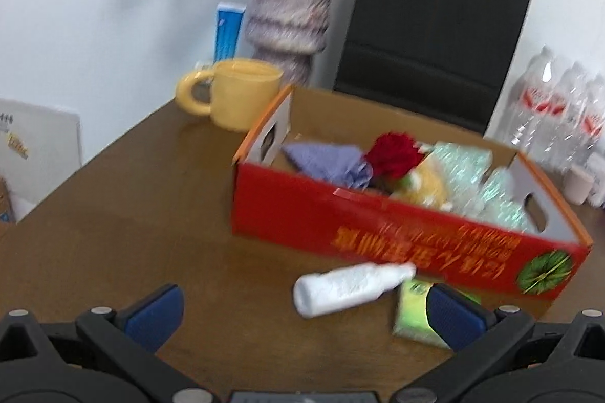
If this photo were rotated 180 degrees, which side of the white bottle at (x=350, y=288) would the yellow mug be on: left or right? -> Right
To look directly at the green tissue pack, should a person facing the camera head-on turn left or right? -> Left
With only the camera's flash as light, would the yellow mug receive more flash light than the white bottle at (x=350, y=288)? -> No
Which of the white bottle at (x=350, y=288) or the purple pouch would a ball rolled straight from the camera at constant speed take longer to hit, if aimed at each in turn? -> The purple pouch
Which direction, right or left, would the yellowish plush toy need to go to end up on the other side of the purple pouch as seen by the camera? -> Left
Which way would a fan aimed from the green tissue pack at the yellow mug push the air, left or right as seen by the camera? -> Left
